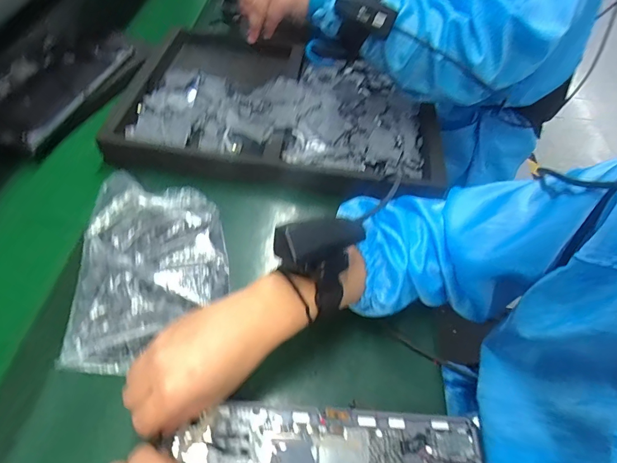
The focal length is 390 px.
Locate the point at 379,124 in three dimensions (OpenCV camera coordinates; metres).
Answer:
(0.098, -0.149, 0.545)

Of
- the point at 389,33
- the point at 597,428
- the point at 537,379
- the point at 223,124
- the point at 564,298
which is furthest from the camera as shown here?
the point at 223,124

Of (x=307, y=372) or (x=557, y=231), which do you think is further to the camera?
(x=307, y=372)

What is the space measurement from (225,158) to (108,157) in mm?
150

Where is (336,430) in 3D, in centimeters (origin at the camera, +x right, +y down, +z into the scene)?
(2.2, 16.3, 32.0)

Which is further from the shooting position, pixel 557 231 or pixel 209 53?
pixel 209 53

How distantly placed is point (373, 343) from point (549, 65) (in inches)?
19.58

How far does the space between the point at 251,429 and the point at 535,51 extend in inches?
20.36

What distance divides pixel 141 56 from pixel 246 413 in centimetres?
55.2

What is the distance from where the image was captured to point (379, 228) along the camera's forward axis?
345 millimetres

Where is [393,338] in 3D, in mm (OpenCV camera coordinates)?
(84, 106, 388)

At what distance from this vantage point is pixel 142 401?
26.7 cm

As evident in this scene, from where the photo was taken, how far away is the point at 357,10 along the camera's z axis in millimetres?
430

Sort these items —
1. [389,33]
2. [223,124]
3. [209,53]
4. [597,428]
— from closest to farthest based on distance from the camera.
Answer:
[597,428], [389,33], [223,124], [209,53]

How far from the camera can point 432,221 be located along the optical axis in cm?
36.2

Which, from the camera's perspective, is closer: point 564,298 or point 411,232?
point 564,298

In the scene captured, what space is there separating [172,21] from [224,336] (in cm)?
119.2

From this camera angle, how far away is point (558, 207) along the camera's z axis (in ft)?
0.937

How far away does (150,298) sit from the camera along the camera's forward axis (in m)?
0.379

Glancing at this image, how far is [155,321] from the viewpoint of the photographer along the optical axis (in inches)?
14.44

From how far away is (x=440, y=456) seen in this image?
316mm

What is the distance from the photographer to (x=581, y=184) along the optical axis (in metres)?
0.266

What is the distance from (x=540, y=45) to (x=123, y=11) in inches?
45.45
